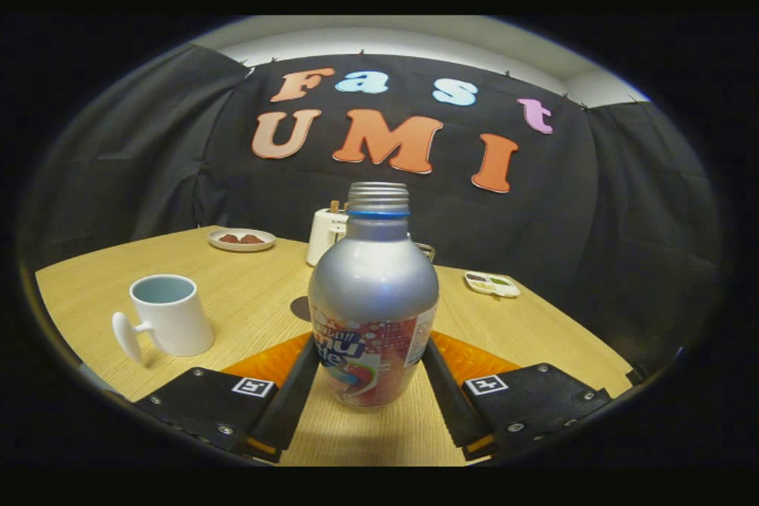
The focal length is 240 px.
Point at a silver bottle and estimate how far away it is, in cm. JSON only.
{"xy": [373, 300], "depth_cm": 9.6}
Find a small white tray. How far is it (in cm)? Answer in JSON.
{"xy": [491, 284], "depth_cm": 61.3}
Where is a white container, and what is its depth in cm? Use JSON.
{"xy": [326, 236], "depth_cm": 58.9}
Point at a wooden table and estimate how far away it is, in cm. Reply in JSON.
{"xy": [239, 285], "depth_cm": 40.3}
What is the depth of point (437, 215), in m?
0.793
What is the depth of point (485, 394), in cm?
6.0
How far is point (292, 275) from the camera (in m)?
0.517
